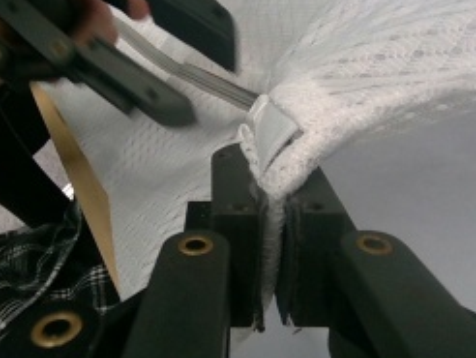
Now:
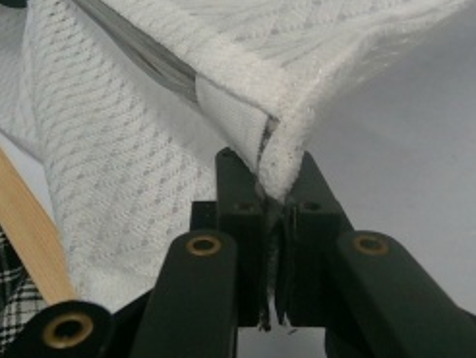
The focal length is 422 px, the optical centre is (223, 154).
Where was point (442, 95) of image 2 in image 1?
out of view
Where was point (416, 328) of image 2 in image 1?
on the gripper
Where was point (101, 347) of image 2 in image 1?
on the gripper
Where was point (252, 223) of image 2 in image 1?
on the gripper
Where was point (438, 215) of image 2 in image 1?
out of view
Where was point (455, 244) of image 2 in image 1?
out of view
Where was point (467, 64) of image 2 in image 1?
out of view
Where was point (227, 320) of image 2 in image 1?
on the gripper
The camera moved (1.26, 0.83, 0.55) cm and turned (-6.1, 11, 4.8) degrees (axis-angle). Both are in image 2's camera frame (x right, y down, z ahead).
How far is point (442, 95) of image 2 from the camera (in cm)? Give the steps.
In image 1: out of view, so can't triangulate
Depth by eye ≈ 16.5 cm
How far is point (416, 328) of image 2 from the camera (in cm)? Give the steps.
In image 1: it moves with the camera, so can't triangulate
Depth by eye ≈ 5.2 cm
